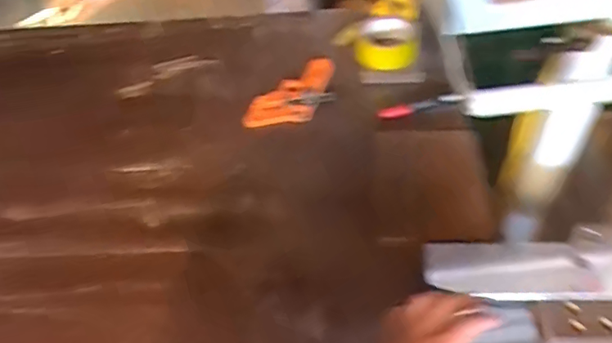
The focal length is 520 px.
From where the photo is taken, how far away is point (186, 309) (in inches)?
25.82

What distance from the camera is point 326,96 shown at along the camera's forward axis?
0.866 meters

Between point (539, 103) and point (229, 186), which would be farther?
point (229, 186)

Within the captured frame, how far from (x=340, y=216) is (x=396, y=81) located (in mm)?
277

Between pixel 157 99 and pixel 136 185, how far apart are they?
190 millimetres

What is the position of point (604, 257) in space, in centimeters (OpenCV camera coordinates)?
(52.9, 15.3, 91.5)

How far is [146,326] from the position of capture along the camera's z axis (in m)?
0.649

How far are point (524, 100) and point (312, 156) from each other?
40.2 cm

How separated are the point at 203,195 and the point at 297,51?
428 mm

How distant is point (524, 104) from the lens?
0.452 metres

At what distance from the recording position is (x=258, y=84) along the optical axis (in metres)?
1.033

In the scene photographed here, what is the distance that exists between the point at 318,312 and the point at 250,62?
1.885 feet

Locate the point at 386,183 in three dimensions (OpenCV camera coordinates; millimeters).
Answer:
(114, 17, 730)

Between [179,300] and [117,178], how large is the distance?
25.2cm

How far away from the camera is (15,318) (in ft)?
2.157

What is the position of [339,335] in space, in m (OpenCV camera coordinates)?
(0.039, 0.192, 0.603)

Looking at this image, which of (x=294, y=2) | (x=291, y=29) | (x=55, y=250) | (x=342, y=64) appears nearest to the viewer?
(x=55, y=250)

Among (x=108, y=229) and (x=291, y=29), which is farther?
(x=291, y=29)

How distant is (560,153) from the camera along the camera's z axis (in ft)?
2.398

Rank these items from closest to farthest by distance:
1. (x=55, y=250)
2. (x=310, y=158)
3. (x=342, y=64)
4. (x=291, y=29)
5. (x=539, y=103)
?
(x=539, y=103), (x=55, y=250), (x=310, y=158), (x=342, y=64), (x=291, y=29)

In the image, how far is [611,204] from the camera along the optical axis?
3.833 feet

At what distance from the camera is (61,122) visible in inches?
40.13
